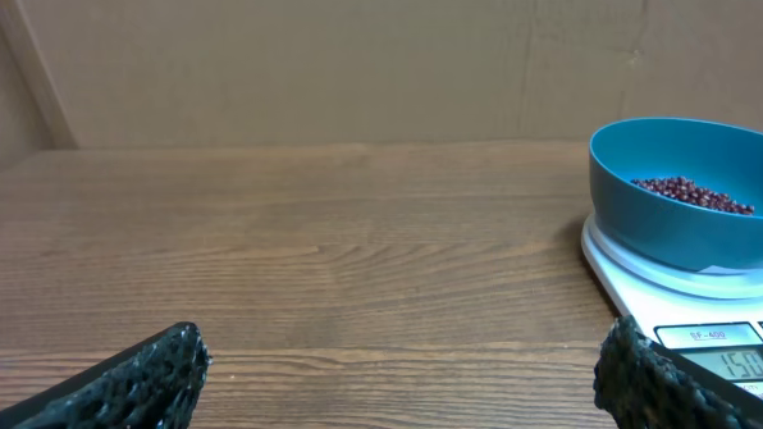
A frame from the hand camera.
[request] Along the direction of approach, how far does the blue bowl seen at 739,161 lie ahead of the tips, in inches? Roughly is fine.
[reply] Approximately 11 inches
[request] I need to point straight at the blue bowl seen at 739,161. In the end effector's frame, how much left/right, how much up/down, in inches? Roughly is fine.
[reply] 11 inches right, 2 inches down
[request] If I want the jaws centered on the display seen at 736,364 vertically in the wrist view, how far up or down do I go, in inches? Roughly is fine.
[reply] 5 inches down
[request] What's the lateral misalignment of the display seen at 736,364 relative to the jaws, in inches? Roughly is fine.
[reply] 8 inches right
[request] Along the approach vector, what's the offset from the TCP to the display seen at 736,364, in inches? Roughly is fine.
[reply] Approximately 4 inches
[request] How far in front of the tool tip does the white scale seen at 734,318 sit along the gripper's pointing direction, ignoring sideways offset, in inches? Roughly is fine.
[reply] Approximately 6 inches
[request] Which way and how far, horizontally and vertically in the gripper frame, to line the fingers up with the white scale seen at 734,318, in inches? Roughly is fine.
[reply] 9 inches right, 5 inches down
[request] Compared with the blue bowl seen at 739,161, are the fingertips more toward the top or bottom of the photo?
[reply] Bottom
